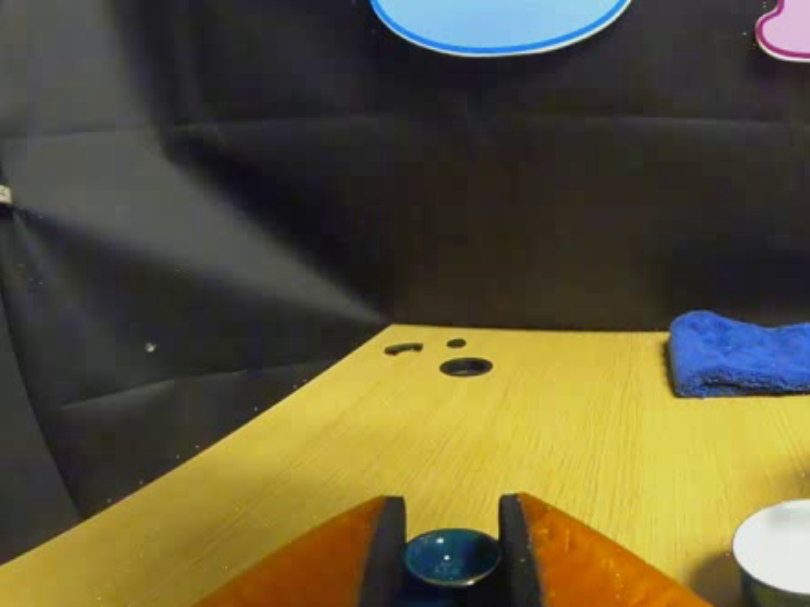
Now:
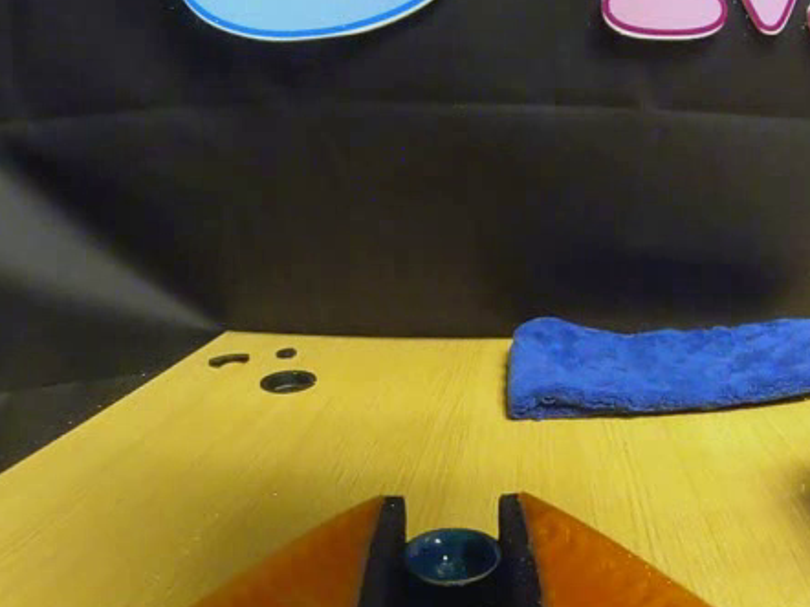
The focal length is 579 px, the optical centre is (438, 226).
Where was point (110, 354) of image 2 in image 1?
[283, 343]
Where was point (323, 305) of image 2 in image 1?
[489, 300]
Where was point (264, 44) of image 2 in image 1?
[455, 59]
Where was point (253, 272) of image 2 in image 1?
[424, 269]
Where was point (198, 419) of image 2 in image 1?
[387, 400]
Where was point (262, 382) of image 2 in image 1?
[441, 368]
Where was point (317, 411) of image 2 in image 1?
[500, 392]
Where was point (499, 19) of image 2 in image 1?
[667, 41]
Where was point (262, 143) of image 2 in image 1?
[451, 149]
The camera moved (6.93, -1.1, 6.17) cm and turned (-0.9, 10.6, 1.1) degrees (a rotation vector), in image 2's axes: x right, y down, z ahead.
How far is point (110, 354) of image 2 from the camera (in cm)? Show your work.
Same point in image 1: (283, 343)
Lens distortion: too large to triangulate
Estimated depth ≈ 63.4 cm
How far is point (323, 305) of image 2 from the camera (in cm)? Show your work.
Same point in image 1: (489, 300)
Lens distortion: too large to triangulate
Estimated depth ≈ 61.8 cm
